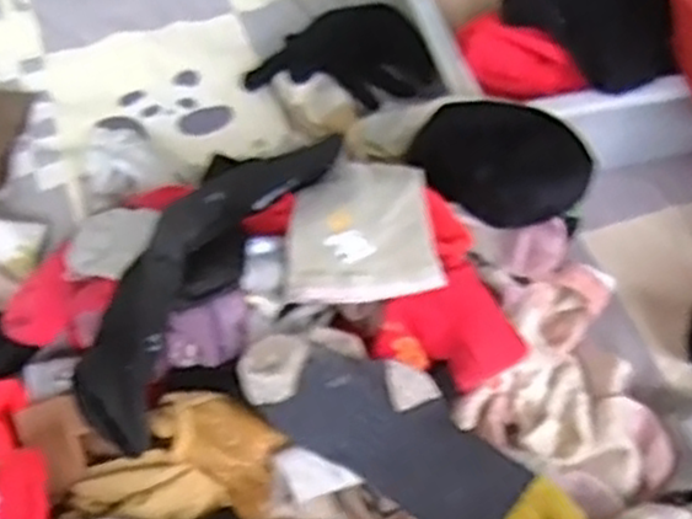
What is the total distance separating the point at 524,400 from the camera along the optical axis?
548 millimetres

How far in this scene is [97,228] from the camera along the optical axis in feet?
1.897

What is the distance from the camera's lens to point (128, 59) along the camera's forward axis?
2.658 ft

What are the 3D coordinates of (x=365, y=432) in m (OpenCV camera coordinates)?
(0.011, 0.095, 0.488)

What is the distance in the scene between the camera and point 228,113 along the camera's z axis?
0.767m

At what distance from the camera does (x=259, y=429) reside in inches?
19.71

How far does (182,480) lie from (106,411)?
59mm

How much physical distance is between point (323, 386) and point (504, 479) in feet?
0.371

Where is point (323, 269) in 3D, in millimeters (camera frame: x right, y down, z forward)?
(-13, 6, 534)

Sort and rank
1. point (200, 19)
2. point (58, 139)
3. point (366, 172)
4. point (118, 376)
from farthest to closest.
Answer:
point (200, 19) > point (58, 139) > point (366, 172) > point (118, 376)

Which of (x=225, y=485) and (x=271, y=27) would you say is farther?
(x=271, y=27)

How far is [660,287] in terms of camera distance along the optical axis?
25.72 inches

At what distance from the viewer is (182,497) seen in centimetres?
49.5

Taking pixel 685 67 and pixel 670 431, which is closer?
pixel 670 431

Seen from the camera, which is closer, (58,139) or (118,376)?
(118,376)

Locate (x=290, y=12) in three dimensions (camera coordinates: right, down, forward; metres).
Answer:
(-0.053, -0.237, 0.845)

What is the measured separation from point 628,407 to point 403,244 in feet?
0.561

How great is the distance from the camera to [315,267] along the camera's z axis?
535 millimetres

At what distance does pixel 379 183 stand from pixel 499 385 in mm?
147

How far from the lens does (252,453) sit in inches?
19.50

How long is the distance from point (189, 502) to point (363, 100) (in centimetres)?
38.6

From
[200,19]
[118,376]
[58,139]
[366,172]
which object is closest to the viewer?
[118,376]

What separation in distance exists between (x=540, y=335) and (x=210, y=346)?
0.214m
